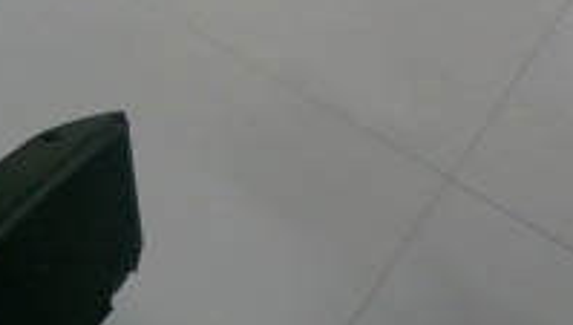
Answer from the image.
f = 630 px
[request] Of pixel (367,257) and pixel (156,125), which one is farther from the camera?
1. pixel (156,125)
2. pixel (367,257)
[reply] 1
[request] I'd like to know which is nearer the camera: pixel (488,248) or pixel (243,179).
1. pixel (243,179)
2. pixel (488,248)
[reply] 2
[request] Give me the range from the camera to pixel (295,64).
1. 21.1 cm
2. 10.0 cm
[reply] 1
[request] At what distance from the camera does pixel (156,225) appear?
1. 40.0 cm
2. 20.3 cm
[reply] 2
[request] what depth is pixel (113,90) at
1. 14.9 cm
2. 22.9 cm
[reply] 2
